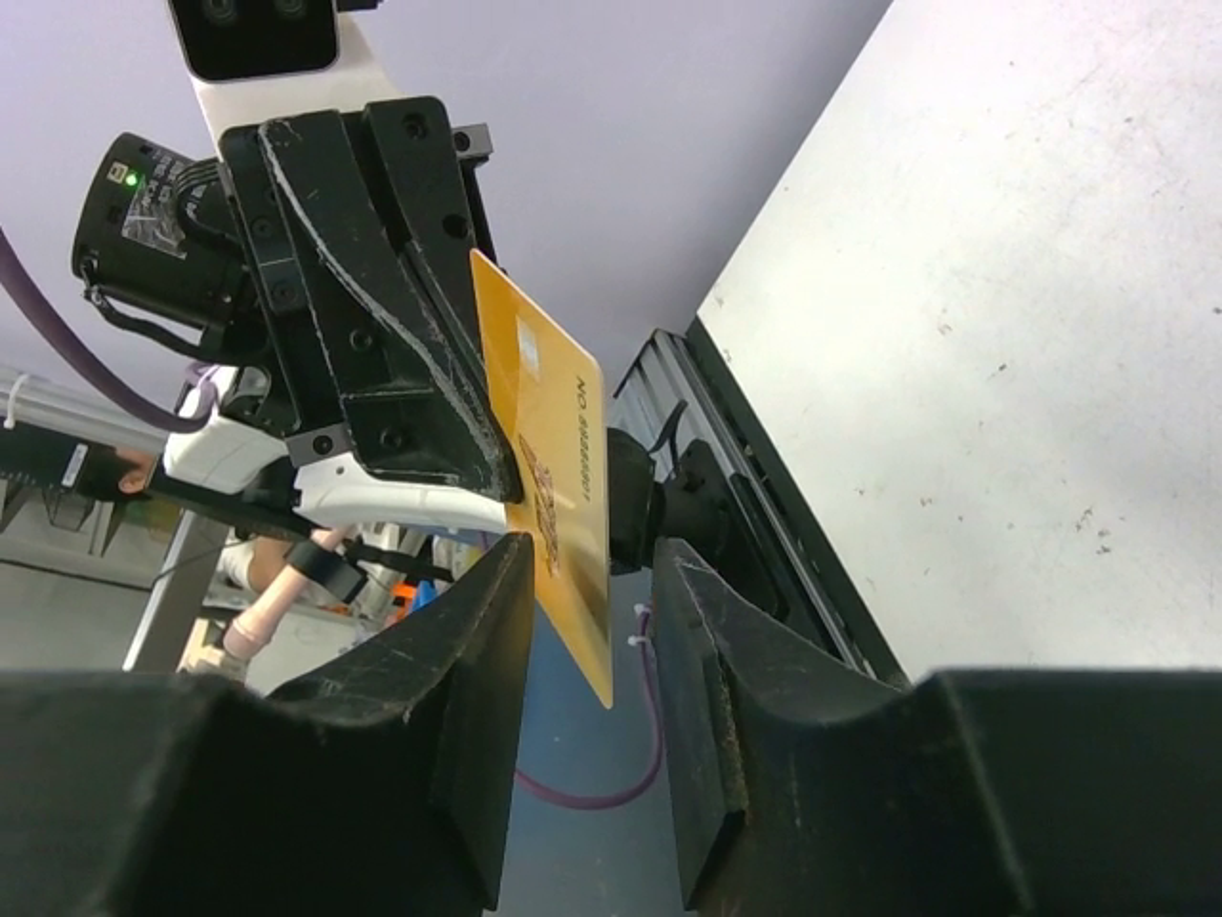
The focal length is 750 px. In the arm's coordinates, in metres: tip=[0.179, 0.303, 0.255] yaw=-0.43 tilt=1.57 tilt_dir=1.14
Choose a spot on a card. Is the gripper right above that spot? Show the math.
Card: pixel (545, 440)
Going straight down, the gripper lands: right of the picture
Gap right in the picture ~ 0.010 m, ignoring height (the point only appears left of the landing spot because of the viewpoint)
Gap up in the picture ~ 0.014 m
Picture right, in the arm's axes = (cos(yaw), sin(yaw)) = (cos(-0.43), sin(-0.43)) = (0.909, -0.417)
Picture up, in the arm's axes = (-sin(yaw), cos(yaw)) = (0.417, 0.909)
Move = gap right * picture right + gap up * picture up = 0.010 * (0.909, -0.417) + 0.014 * (0.417, 0.909) = (0.015, 0.009) m
Goal = tip + move = (0.179, 0.303) + (0.015, 0.009) = (0.194, 0.312) m
Distance to move = sqrt(0.015**2 + 0.009**2) = 0.017 m
Lined up (within 0.02 m)? 0.017 < 0.02, so yes
